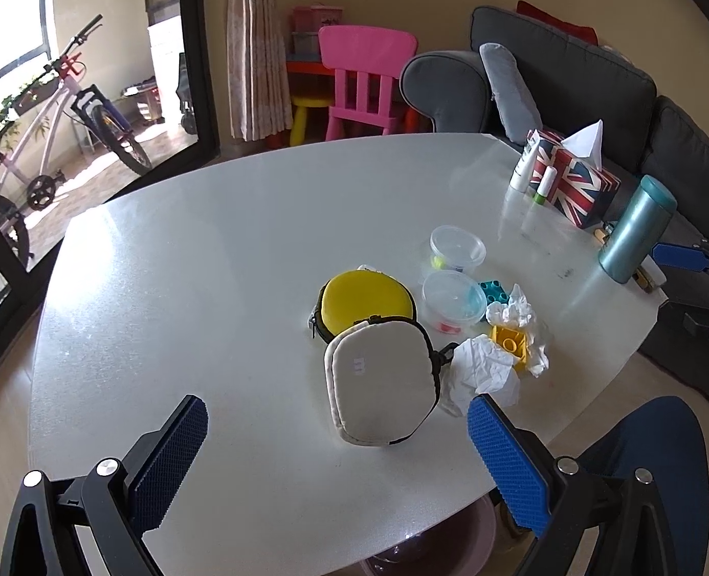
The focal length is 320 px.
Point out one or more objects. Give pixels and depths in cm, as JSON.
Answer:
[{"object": "beige pouch", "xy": [381, 385], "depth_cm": 19.4}]

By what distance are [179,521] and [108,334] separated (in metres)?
0.193

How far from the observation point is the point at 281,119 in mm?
1273

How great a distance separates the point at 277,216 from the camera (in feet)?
1.185

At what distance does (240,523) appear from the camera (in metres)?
0.155

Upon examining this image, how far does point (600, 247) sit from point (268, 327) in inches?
19.86

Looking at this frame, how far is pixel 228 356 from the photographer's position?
23.8cm

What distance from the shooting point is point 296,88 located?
4.075 ft

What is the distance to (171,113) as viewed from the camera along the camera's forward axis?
5.911ft

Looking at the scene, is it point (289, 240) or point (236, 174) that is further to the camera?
point (236, 174)

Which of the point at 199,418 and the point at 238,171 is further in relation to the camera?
the point at 238,171

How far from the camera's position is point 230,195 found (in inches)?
15.35

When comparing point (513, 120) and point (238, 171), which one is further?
point (513, 120)

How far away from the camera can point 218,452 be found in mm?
186

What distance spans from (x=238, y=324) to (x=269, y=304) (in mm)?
35

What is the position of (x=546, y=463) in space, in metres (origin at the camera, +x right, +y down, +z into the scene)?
(0.055, 0.047, 0.066)

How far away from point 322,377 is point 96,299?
0.270 meters

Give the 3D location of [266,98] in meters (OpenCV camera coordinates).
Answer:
(-0.363, -0.827, 1.144)
